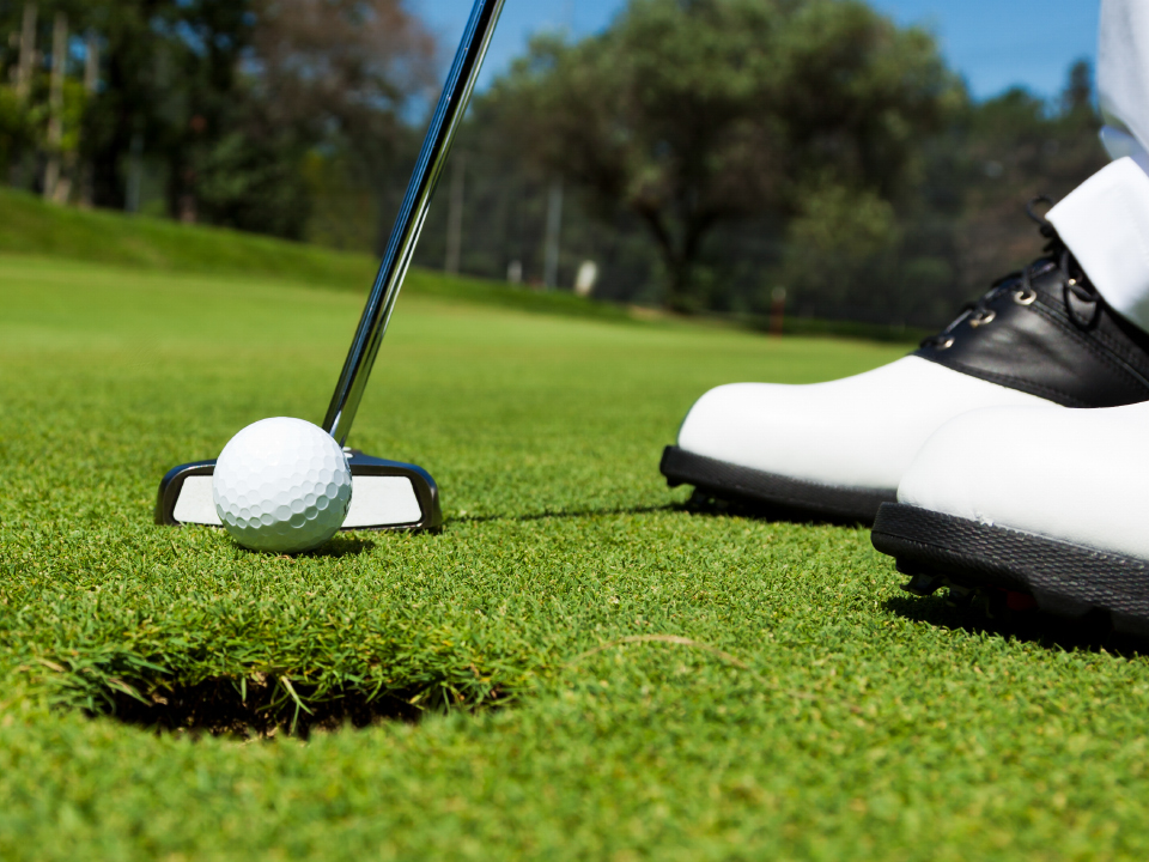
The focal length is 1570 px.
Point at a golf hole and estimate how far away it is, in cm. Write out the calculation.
Pixel: (273, 692)
Edge pixels: (67, 697), (512, 689)
Size in pixels = sqrt((512 - 67)^2 + (697 - 689)^2) = 445 px
Physical size ≈ 11.0 cm
Depth = focal length * physical size / size in pixels = 1570 * 11.0 / 445 = 38.8 cm
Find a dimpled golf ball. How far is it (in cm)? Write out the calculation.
Pixel: (283, 486)
Edge pixels: (216, 499), (350, 472)
Size in pixels = sqrt((350 - 216)^2 + (499 - 472)^2) = 137 px
Physical size ≈ 4.1 cm
Depth = focal length * physical size / size in pixels = 1570 * 4.1 / 137 = 47.0 cm
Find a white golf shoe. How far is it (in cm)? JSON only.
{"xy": [923, 394], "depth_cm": 57.3}
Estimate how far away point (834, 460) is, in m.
0.57
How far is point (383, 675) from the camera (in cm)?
38.3
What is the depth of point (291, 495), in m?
0.47
